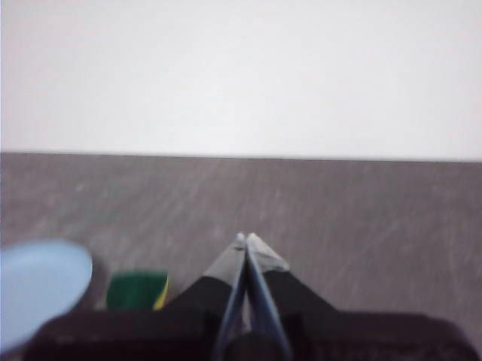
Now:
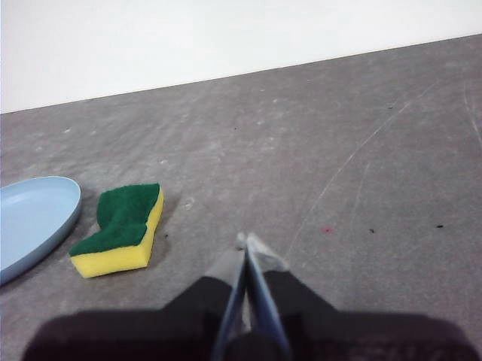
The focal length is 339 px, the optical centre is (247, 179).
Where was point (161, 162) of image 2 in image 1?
[167, 243]
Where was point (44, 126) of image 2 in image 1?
[58, 177]
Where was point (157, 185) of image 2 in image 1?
[164, 275]
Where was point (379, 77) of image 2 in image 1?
[371, 188]
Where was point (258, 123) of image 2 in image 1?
[260, 217]
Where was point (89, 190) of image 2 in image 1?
[99, 262]
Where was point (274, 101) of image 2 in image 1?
[276, 194]
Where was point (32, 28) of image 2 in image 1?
[65, 86]
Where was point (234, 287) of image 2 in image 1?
on the gripper
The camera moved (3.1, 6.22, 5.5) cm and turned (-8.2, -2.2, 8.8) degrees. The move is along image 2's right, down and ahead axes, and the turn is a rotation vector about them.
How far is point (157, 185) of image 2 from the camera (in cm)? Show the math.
In image 1: (164, 275)
Lens distortion: small
Corrected for the turn = (164, 275) rotated by (8.2, 2.2, -8.8) degrees = (191, 234)
Disparity in y = 234 - 185 = 49 px
Pixels from centre = 234 - 179 = 55 px
Depth = (focal length * move down - pixels from centre * move ahead) / disparity = (339 * 6.22 - 55 * 5.5) / 49 = (2108.58 - 302.5) / 49 = 1806.08 / 49 = 36.9 cm
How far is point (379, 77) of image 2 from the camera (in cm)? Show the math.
In image 1: (371, 188)
Lens distortion: small
Corrected for the turn = (371, 188) rotated by (8.2, 2.2, -8.8) degrees = (383, 119)
Disparity in y = 119 - 77 = 42 px
Pixels from centre = 119 - 179 = -60 px
Depth = (focal length * move down - pixels from centre * move ahead) / disparity = (339 * 6.22 - (-60) * 5.5) / 42 = (2108.58 - (-330)) / 42 = 2438.58 / 42 = 58.1 cm
